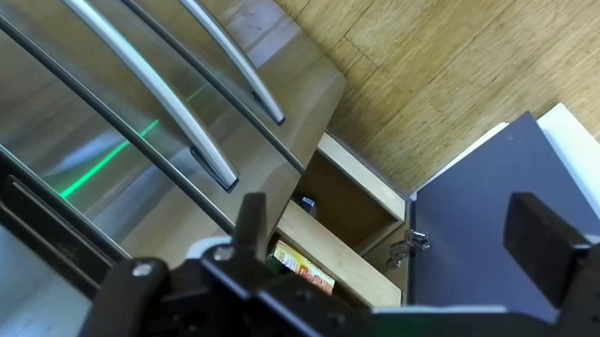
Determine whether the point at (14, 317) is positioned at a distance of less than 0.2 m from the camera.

Nope

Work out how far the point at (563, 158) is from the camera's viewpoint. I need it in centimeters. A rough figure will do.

93 cm

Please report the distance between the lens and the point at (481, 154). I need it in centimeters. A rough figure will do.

121 cm

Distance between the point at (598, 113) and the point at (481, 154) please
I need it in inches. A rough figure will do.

14 in

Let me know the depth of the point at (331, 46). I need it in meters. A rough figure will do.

1.31 m

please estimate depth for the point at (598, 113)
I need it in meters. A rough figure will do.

1.24 m

